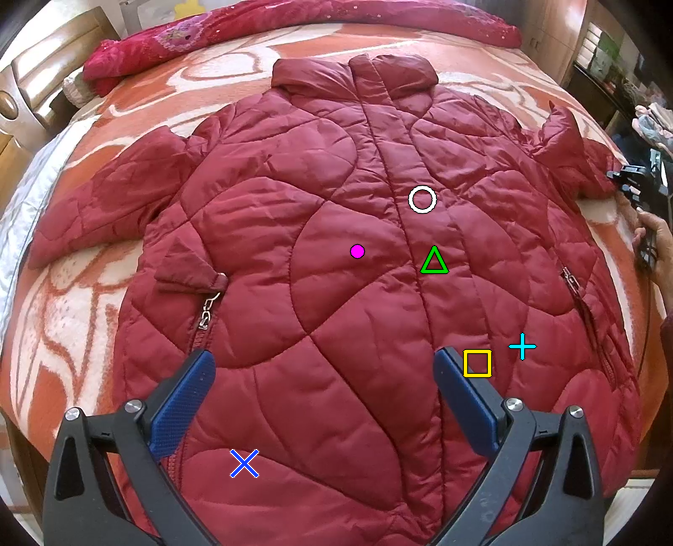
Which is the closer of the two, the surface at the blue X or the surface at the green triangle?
surface at the blue X
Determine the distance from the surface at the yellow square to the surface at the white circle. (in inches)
5.3
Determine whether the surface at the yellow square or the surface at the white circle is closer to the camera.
surface at the yellow square
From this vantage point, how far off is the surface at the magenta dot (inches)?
6.9
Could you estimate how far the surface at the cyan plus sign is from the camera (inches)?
5.4
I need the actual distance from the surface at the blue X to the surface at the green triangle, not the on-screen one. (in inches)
7.3
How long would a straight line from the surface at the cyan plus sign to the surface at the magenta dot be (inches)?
5.4
